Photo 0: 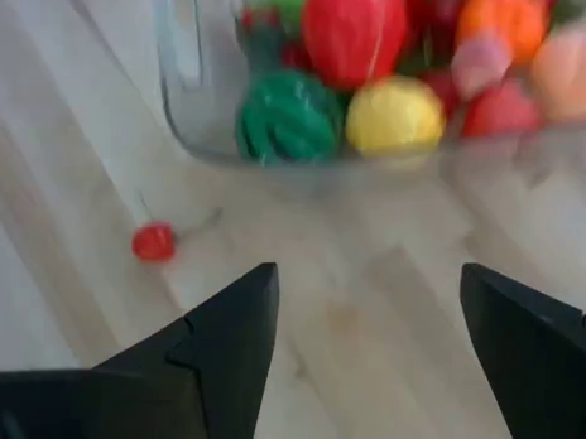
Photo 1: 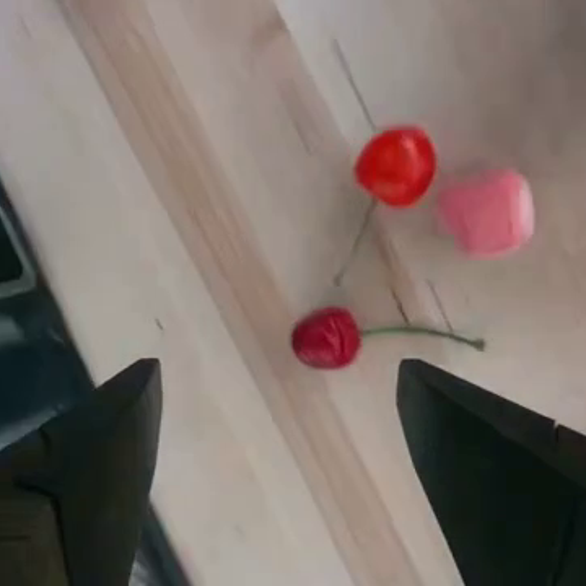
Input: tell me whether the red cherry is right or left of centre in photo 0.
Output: left
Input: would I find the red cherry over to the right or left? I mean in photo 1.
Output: right
